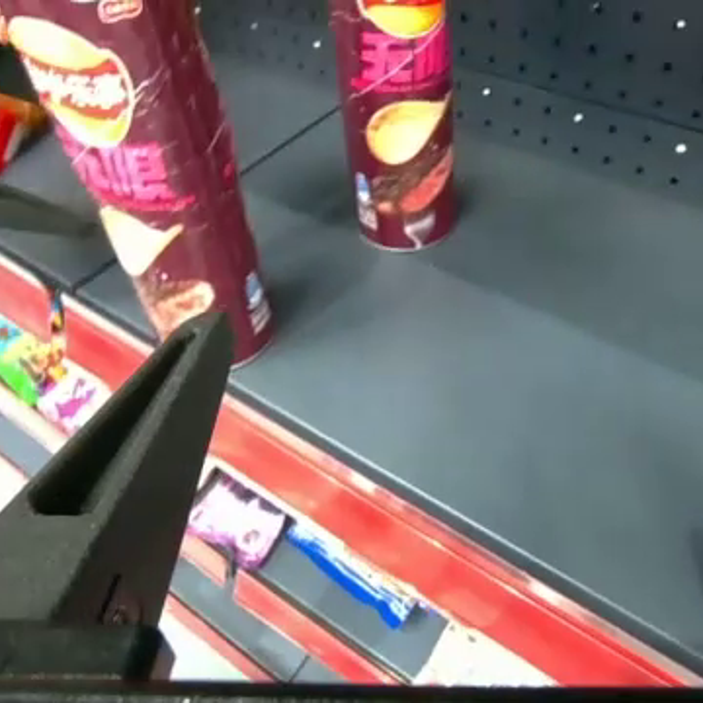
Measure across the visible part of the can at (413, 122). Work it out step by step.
Physical span ~ 6.0 cm
Endpoints: (344, 127), (451, 120)
Apparent span = sqrt((451 - 344)**2 + (127 - 120)**2) = 107 px
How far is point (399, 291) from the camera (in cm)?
39.4
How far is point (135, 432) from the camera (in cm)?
8.9
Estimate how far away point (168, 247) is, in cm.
28.6
